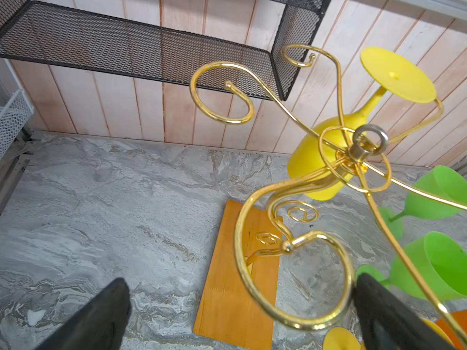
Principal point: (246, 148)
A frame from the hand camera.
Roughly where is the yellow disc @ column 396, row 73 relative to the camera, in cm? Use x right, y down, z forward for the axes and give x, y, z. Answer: 13.0, -6.5, 19.3
